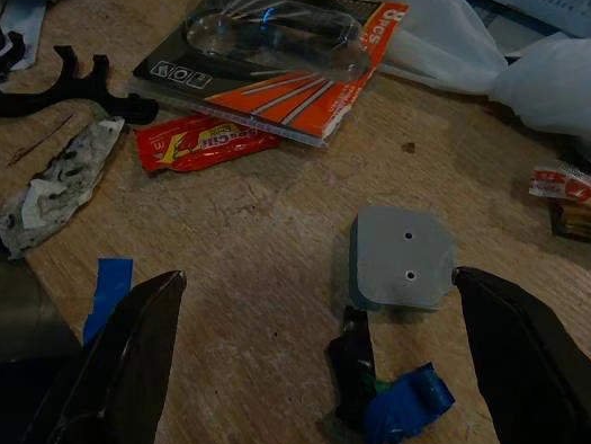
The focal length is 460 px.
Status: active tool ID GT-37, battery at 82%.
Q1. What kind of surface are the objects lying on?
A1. A brown wooden surface

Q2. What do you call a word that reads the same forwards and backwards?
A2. A palindrome

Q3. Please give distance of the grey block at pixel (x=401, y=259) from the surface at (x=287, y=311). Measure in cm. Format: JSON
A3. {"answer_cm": 5.1}

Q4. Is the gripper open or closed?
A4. The gripper is open, with its two dark fingers spread apart.

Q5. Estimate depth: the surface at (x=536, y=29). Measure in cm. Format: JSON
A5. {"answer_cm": 25.4}

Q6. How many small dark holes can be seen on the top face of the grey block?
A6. Two

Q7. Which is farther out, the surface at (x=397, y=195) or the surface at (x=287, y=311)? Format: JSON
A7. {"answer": "surface at (x=397, y=195)"}

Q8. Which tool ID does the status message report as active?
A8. The active tool ID is GT-37.

